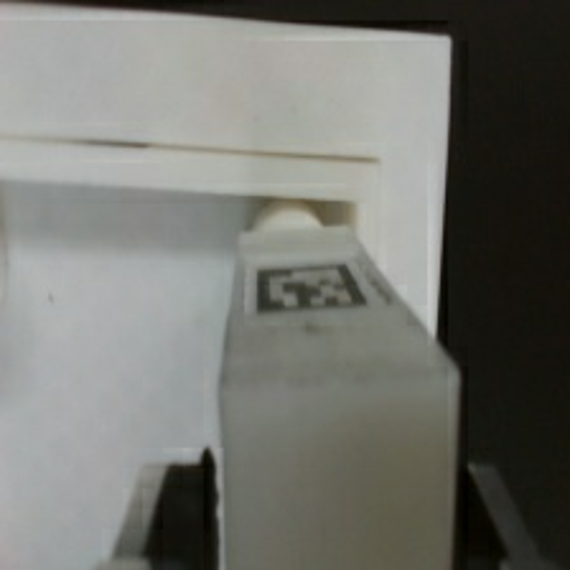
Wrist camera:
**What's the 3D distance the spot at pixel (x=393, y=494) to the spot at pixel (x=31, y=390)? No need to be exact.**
~14 cm

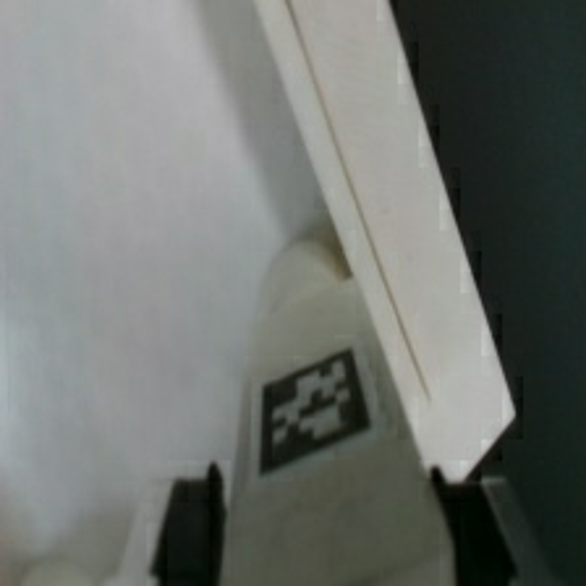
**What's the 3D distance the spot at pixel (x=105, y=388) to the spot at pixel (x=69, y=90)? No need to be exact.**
~6 cm

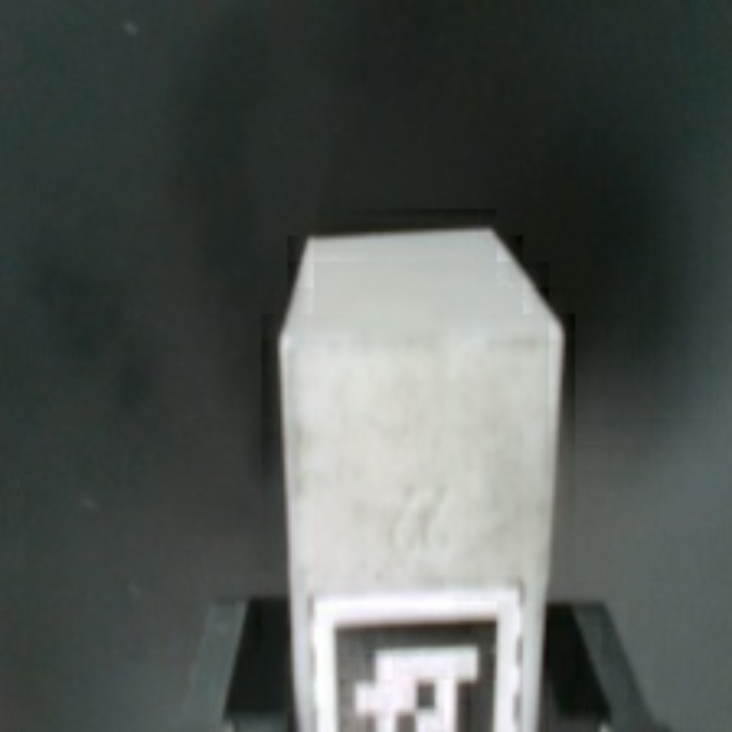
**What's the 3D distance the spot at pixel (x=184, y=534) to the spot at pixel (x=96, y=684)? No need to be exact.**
~3 cm

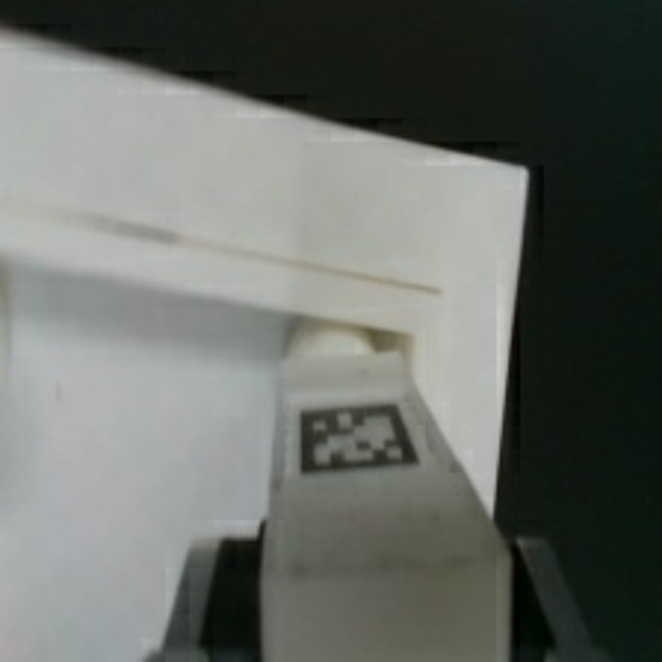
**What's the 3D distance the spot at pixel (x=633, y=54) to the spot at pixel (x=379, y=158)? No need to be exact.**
~9 cm

